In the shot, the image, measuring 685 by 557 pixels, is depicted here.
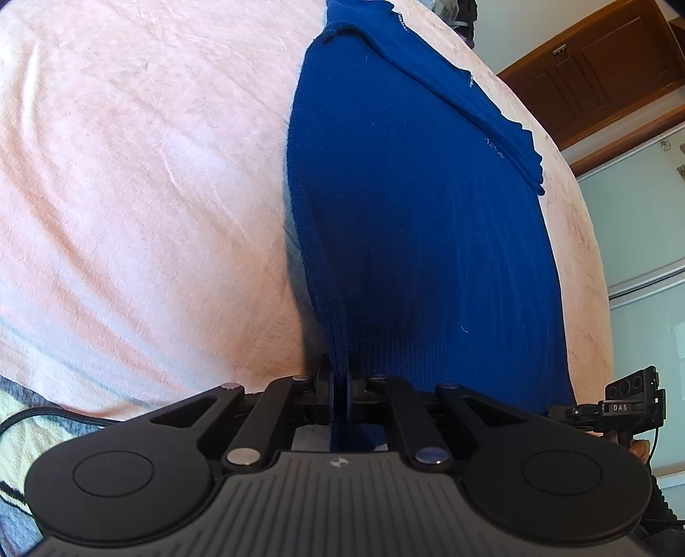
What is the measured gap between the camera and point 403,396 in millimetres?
89

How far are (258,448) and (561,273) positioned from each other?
51.0 centimetres

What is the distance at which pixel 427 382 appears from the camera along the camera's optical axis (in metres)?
0.180

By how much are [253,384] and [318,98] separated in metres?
0.192

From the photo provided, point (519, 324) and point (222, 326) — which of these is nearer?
point (222, 326)

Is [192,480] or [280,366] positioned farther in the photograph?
[280,366]

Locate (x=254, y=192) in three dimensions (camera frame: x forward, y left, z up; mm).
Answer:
(159, 44, 48)

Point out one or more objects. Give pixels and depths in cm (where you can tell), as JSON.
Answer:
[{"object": "striped cover", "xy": [17, 454]}, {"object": "wooden door", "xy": [600, 68]}, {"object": "dark blue knit garment", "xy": [420, 240], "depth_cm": 21.0}, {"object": "pink bedspread", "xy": [141, 179], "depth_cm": 12.4}]

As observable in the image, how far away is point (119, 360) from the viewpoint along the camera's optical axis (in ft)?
0.338

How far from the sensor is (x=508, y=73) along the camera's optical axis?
173.4cm

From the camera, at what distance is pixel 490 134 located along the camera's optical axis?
374 millimetres

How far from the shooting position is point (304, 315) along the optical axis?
0.518 feet

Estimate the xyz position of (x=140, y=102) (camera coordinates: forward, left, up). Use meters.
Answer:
(0.129, 0.109, 0.100)

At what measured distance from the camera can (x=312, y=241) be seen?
166 mm

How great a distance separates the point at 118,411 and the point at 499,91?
2.780ft

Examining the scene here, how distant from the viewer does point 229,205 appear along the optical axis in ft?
0.489

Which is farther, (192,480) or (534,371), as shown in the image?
(534,371)

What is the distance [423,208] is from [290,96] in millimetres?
124
